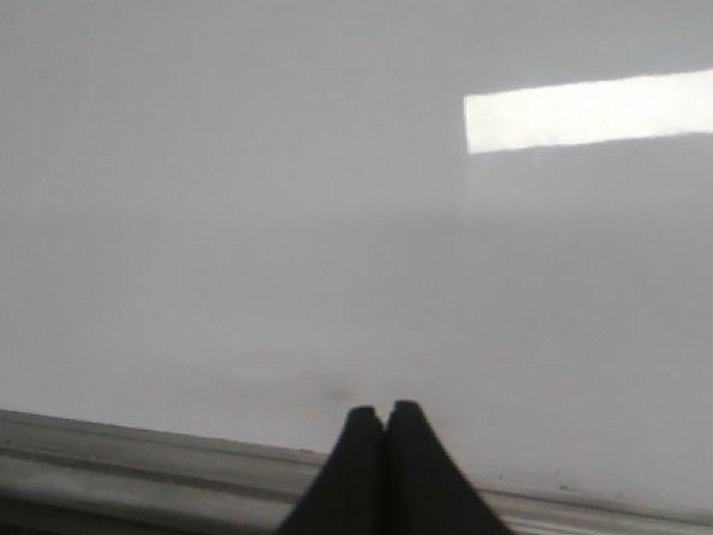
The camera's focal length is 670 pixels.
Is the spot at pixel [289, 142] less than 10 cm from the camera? no
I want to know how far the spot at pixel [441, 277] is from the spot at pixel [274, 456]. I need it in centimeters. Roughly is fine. 9
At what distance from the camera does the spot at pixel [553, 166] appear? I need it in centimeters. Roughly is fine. 23
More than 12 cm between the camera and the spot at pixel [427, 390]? yes
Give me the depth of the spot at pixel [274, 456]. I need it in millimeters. 256
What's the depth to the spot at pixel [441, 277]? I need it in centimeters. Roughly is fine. 23
